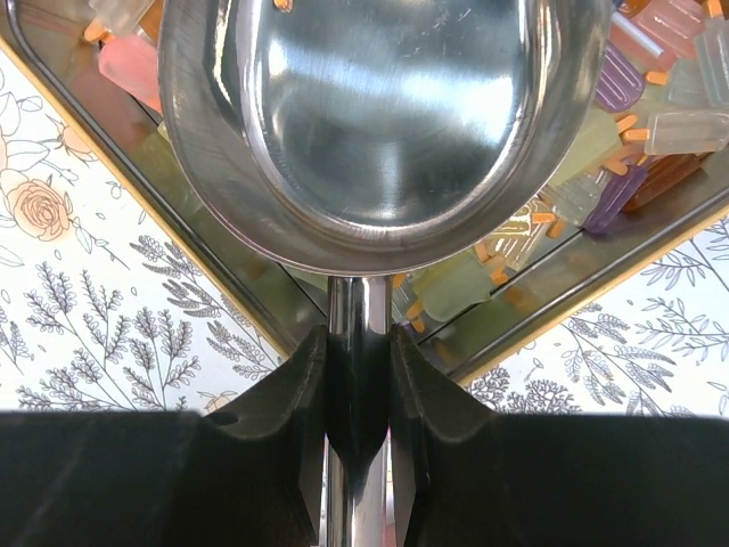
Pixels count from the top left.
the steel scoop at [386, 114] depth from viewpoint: 11.6cm.
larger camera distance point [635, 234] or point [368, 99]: Point [635, 234].
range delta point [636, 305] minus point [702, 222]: 4.4cm.
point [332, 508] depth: 12.9cm.
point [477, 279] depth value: 17.2cm.
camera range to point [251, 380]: 21.4cm.
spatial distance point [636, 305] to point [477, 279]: 7.6cm.
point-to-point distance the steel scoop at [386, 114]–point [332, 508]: 11.1cm.
